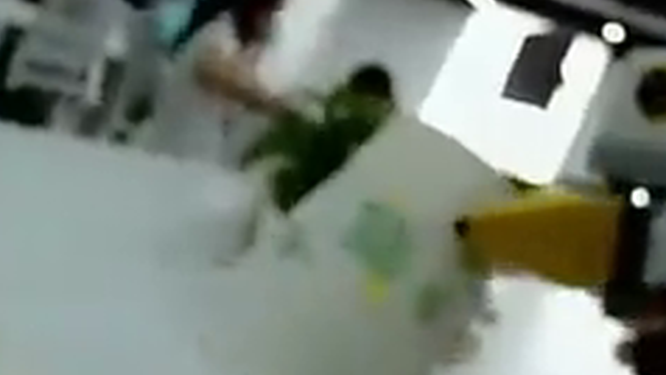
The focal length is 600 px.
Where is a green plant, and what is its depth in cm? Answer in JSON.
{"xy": [309, 146], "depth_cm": 80.5}
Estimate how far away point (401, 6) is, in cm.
643.0
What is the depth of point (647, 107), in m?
0.25
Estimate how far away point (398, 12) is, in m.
6.43
